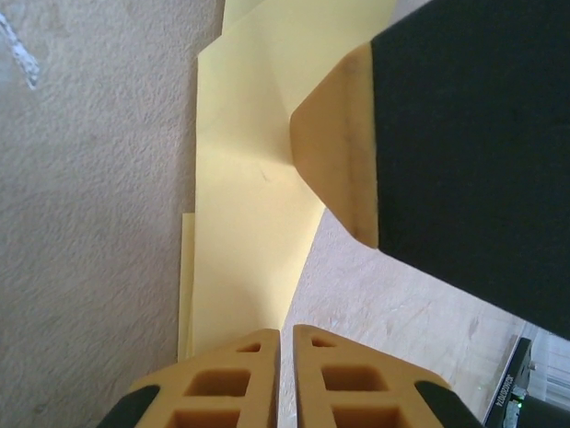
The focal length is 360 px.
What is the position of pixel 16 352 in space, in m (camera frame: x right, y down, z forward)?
(-0.048, 0.025, 0.064)

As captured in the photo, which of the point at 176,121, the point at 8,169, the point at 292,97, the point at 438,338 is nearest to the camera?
the point at 8,169

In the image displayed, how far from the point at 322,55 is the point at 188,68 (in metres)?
0.049

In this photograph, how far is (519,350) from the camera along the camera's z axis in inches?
16.33

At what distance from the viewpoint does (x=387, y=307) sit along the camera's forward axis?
16.8cm

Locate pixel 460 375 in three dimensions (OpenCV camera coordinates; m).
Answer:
(0.131, 0.121, 0.268)

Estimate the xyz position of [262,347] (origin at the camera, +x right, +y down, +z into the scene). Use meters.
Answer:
(-0.005, 0.029, 0.079)

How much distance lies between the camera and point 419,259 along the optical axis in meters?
0.062

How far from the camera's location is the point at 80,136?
67 mm

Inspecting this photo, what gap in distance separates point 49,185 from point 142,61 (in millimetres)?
31

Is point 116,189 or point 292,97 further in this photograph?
point 292,97

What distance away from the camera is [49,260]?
0.215ft

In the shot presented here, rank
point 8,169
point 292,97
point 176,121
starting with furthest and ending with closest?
point 292,97
point 176,121
point 8,169

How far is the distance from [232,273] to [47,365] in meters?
0.045

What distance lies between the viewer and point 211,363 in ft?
0.237

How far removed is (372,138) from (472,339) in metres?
0.278

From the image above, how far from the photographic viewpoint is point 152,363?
0.083 meters

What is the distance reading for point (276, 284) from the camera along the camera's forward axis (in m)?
0.110

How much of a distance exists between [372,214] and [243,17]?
0.062 metres

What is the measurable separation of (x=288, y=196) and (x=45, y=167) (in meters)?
0.063

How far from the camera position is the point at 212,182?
0.089 m

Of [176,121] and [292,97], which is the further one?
[292,97]

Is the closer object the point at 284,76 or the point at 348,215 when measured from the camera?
the point at 348,215
